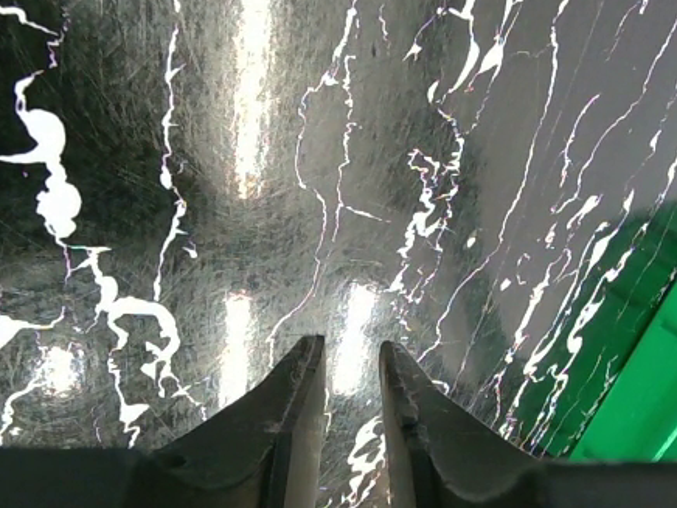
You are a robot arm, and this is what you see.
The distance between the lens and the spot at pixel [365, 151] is 17cm.
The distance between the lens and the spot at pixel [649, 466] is 3cm.
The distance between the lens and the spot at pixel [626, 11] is 21cm.
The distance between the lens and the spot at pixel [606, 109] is 24cm.
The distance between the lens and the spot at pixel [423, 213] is 20cm.
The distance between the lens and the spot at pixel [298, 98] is 15cm.
